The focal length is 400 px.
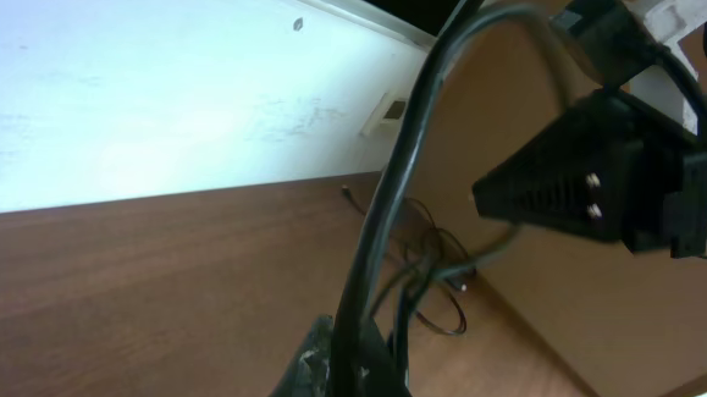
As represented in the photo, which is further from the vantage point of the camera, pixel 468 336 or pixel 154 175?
pixel 468 336

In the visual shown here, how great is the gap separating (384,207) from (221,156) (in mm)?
645

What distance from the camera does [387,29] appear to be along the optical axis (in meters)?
0.752

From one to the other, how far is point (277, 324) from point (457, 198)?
664 millimetres

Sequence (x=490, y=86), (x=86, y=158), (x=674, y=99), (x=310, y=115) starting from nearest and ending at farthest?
1. (x=674, y=99)
2. (x=86, y=158)
3. (x=310, y=115)
4. (x=490, y=86)

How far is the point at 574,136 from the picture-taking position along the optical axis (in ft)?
0.726

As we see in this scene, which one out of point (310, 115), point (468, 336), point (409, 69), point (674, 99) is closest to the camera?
point (674, 99)

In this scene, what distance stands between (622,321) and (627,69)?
89.6cm

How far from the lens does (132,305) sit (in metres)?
0.489

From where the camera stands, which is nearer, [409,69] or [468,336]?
[468,336]

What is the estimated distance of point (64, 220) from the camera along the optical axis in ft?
1.724

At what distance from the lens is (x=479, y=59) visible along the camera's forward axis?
100.8 centimetres

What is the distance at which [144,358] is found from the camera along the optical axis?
1.482 feet

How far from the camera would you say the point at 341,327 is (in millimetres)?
83

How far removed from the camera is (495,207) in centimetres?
24.6

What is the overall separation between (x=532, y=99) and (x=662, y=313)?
0.539 meters

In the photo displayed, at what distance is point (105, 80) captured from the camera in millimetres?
457

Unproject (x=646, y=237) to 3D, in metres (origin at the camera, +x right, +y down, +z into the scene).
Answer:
(0.155, 0.021, 0.209)

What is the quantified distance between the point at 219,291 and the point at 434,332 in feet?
1.375

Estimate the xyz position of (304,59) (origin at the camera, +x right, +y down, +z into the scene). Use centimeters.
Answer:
(-8.0, -22.9, 64.9)

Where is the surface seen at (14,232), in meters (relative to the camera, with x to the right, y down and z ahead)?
(-0.415, 0.042, 0.477)

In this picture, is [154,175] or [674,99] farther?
[154,175]

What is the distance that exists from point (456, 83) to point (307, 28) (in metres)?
0.566
